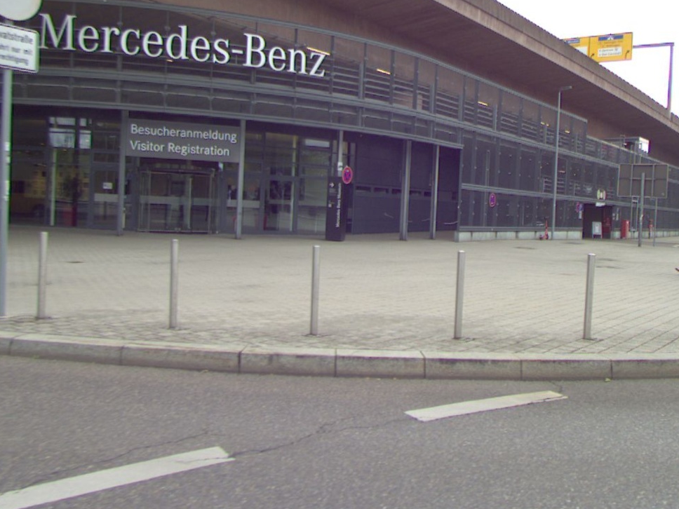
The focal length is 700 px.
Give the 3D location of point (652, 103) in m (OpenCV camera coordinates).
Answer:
(26.96, -12.47, 58.38)

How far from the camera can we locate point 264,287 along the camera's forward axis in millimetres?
11355

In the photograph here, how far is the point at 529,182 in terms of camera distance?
38314mm

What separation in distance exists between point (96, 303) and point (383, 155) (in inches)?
948

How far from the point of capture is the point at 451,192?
37540 millimetres

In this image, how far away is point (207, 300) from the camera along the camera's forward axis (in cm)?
959

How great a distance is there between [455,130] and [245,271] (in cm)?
1833

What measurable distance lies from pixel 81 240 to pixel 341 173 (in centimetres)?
973

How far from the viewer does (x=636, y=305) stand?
1040cm

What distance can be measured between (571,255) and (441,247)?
4.54 meters

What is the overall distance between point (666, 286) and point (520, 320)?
23.0 ft

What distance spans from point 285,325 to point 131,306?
234 cm

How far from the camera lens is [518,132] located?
34.7 meters

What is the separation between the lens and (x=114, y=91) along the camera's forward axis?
854 inches

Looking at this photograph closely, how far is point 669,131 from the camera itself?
72.3 m

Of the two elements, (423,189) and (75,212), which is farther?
(423,189)

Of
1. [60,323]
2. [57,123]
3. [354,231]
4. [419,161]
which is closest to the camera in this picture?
[60,323]

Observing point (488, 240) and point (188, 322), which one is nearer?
point (188, 322)

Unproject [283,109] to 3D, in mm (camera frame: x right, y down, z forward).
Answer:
(-2001, -5107, 25206)

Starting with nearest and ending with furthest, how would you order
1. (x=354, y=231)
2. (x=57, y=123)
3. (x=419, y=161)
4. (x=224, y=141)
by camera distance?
1. (x=224, y=141)
2. (x=57, y=123)
3. (x=354, y=231)
4. (x=419, y=161)

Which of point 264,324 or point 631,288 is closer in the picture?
point 264,324

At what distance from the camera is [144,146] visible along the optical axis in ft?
76.4

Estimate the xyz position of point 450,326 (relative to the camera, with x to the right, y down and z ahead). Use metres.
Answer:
(1.25, 0.77, 7.83)
